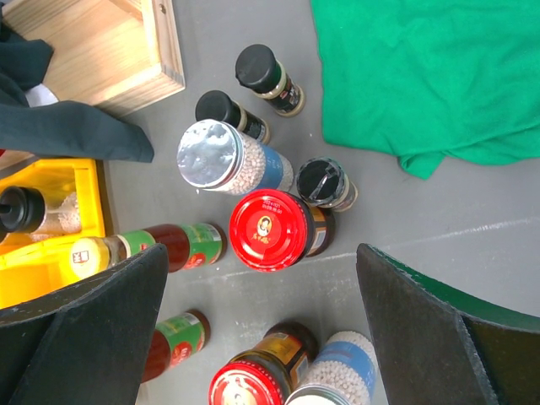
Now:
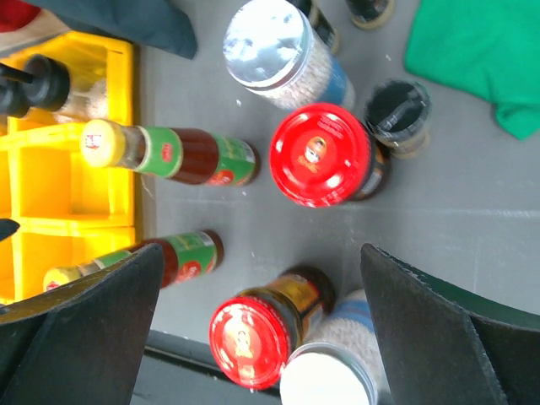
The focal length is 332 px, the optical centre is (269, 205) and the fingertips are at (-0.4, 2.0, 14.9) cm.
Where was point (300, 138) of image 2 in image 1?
[250, 220]
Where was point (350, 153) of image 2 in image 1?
[291, 223]
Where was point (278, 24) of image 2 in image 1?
[215, 140]
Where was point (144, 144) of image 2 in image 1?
[124, 249]
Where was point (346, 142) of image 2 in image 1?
[286, 215]
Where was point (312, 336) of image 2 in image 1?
[300, 383]
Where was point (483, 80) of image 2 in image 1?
[384, 141]
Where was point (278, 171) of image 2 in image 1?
[239, 249]
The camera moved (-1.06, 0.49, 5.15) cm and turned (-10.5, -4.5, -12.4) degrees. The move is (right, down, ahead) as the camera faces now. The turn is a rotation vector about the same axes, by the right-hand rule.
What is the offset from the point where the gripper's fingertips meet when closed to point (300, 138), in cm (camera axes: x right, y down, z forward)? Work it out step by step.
Same point in image 1: (250, 220)
Lens distortion: small
Corrected for the turn = (250, 220) rotated by (10.5, 4.5, 12.4) degrees = (280, 158)
Disparity in x = 280 - 300 = -20 px
Pixels from centre = 280 - 269 = 11 px
Depth = (focal length · move right - pixels from centre · move ahead) / disparity = (332 · (-1.06) - 11 · 5.15) / (-20) = (-351.92 - 56.65) / (-20) = -408.57 / (-20) = 20.4 cm
Right of the camera = (x - centre x) · depth / focal length = (300 - 269) · 20.4 / 332 = 1.9 cm
Down from the camera = (y - centre y) · depth / focal length = (138 - 205) · 20.4 / 332 = -4.1 cm
Offset = (right, down, depth) - fingertips = (1.9, -4.1, 20.4) - (-0.4, 2.0, 14.9) = (2.3, -6.1, 5.5) cm
Between the fingers? no
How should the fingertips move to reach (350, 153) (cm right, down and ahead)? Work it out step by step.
Same point in image 1: (291, 223)
Lens distortion: small
Corrected for the turn = (291, 223) rotated by (10.5, 4.5, 12.4) degrees = (320, 169)
Disparity in x = 320 - 350 = -30 px
Pixels from centre = 320 - 269 = 51 px
Depth = (focal length · move right - pixels from centre · move ahead) / disparity = (332 · (-1.06) - 51 · 5.15) / (-30) = (-351.92 - 262.65) / (-30) = -614.57 / (-30) = 20.5 cm
Right of the camera = (x - centre x) · depth / focal length = (350 - 269) · 20.5 / 332 = 5.0 cm
Down from the camera = (y - centre y) · depth / focal length = (153 - 205) · 20.5 / 332 = -3.2 cm
Offset = (right, down, depth) - fingertips = (5.0, -3.2, 20.5) - (-0.4, 2.0, 14.9) = (5.4, -5.2, 5.6) cm
Between the fingers? no
